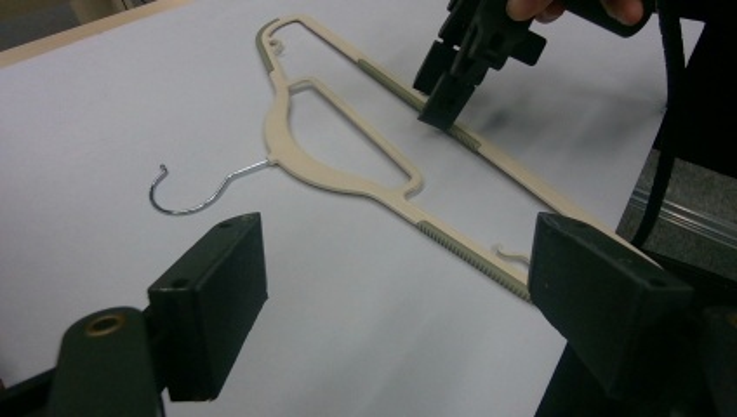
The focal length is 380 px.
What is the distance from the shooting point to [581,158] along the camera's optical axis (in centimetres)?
26.9

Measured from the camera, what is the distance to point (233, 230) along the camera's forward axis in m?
0.088

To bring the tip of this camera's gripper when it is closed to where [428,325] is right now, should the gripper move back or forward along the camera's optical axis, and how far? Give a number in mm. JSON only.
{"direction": "forward", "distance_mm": 70}

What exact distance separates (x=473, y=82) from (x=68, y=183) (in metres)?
0.275

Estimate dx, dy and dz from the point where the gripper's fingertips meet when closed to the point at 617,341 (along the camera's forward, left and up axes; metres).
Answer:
(-0.044, -0.037, -0.017)

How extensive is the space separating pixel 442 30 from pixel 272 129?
0.497ft

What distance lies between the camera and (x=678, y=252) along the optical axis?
3.089 feet

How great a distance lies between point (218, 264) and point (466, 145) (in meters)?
0.234

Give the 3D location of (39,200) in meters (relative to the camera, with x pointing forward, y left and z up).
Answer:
(0.236, 0.208, 0.005)

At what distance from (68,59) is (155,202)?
0.783 ft

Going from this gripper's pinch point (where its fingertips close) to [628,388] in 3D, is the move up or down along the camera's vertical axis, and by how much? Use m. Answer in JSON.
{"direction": "down", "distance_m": 0.026}

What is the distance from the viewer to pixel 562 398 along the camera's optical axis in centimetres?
16.0

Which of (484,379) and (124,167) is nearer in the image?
(484,379)

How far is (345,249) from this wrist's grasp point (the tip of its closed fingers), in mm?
104

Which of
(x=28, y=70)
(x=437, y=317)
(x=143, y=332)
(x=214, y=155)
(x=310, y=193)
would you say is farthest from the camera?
(x=28, y=70)

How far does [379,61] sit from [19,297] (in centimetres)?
31.5

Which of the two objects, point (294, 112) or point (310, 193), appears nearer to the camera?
point (310, 193)

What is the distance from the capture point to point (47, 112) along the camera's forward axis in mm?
300

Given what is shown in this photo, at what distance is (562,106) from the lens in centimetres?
31.4

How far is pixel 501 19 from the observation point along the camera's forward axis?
0.217m

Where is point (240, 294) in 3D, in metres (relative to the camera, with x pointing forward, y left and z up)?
(0.083, 0.028, -0.019)

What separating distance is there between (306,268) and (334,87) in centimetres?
18.5

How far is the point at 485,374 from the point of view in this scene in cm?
16.8

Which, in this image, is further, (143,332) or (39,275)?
(39,275)

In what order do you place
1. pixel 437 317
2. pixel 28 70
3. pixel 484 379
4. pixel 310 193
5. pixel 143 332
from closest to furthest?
1. pixel 143 332
2. pixel 484 379
3. pixel 437 317
4. pixel 310 193
5. pixel 28 70

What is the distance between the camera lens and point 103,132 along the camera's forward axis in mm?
283

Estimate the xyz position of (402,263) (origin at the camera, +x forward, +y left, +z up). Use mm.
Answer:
(208, -19, -30)
